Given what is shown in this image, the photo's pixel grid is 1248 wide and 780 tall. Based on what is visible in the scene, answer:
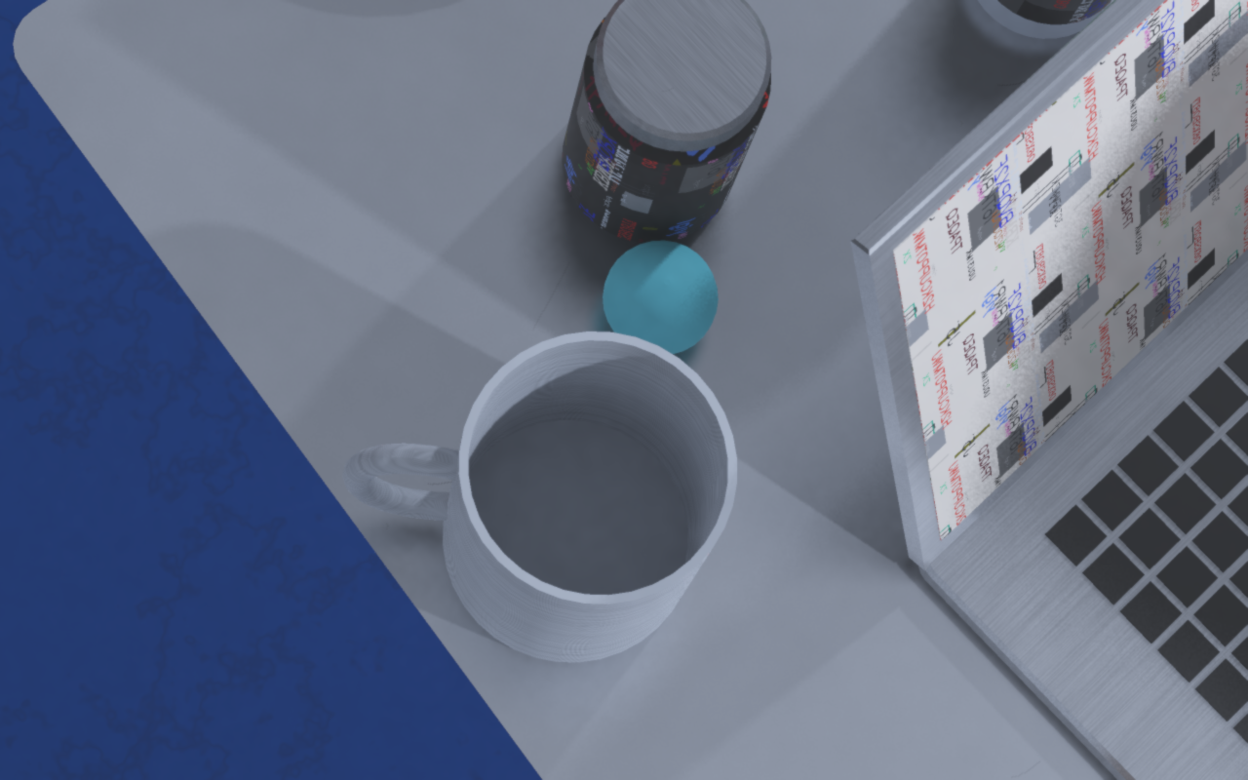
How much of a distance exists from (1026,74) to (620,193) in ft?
0.590

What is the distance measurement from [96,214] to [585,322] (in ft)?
3.076

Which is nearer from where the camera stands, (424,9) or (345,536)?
(424,9)

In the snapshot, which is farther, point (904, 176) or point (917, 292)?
point (904, 176)

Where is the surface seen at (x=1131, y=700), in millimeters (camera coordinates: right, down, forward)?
(180, 110, 1128)

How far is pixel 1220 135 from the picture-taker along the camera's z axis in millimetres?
1084

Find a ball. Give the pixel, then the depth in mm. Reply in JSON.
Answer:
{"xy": [661, 295], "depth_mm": 1117}

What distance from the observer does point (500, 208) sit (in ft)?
3.812

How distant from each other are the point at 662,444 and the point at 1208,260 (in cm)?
20.9

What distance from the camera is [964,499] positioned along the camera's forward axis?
3.670ft

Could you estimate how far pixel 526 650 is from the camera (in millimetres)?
1116

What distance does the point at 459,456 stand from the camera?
102.1 cm

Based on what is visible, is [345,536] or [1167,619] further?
[345,536]

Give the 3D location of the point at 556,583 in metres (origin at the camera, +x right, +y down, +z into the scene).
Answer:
(-0.024, 0.068, 1.125)

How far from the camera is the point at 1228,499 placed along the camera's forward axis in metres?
1.150

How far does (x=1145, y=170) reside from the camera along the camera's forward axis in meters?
1.057

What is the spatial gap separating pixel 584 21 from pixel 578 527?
0.632ft

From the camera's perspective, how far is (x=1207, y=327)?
3.824ft
